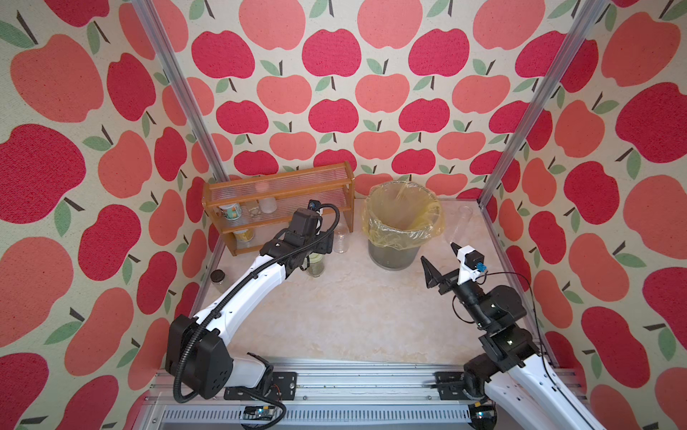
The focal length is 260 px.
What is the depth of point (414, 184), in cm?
90.6
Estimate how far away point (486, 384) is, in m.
0.632
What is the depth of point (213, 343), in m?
0.403
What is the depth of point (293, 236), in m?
0.613
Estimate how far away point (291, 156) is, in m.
1.098
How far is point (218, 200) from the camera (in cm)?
82.1
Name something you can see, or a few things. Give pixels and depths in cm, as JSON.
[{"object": "metal mesh trash bin", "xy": [384, 257], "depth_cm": 97.3}, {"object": "yellow container lower shelf", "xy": [245, 235], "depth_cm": 103.4}, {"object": "white bottle on shelf", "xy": [268, 205], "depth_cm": 97.1}, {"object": "small glass jar on shelf", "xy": [256, 214], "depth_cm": 96.4}]
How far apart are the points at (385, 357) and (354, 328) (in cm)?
12.9
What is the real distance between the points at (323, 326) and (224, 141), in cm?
79.4
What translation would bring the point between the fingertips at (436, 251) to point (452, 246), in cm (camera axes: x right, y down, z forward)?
4.5, -1.2, 0.8
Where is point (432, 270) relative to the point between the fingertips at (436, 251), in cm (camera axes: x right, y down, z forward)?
-3.2, 3.9, -6.5
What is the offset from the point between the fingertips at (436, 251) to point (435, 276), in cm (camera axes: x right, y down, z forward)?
-3.0, 5.1, -8.1
